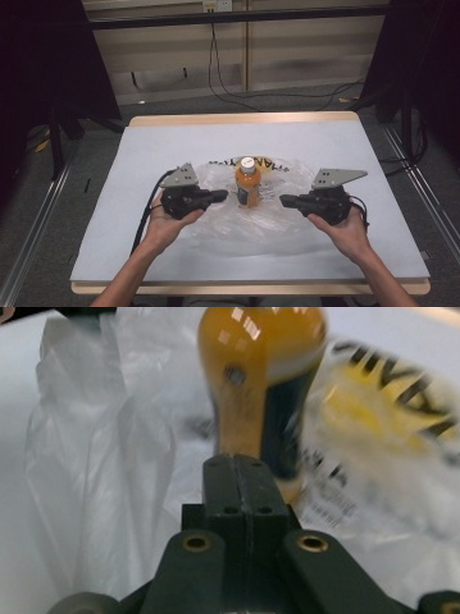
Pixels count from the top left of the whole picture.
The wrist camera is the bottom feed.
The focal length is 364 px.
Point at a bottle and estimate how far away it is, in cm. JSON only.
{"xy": [261, 371], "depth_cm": 15.2}
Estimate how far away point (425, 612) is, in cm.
5.4
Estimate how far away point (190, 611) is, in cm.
5.3
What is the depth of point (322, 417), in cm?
28.3
